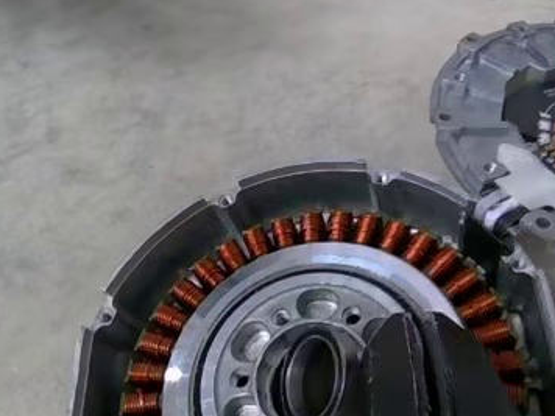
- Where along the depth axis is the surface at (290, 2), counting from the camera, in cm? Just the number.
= 21.7
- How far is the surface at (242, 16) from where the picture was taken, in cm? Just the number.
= 21.5
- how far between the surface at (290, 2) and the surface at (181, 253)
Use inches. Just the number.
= 4.9
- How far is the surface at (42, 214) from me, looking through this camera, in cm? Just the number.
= 17.6
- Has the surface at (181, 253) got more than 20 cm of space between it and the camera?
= No
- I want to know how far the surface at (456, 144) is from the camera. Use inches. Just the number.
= 5.3
